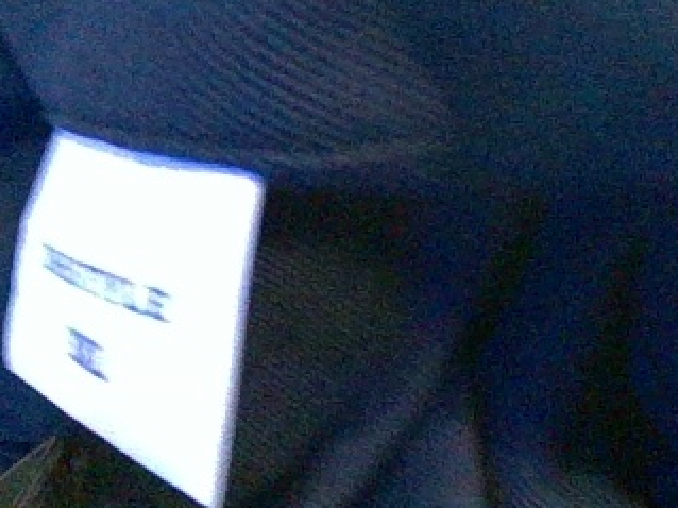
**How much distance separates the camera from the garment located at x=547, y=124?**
6.1 cm

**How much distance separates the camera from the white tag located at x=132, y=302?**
7.2 cm

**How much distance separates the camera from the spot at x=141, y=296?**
7.1 cm

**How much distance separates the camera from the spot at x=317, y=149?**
6.1 cm

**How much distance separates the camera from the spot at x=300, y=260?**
6.8 cm

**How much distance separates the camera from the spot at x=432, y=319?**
7.7 cm

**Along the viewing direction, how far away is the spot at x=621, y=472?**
8.5 cm

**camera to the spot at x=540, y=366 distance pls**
8.0 cm

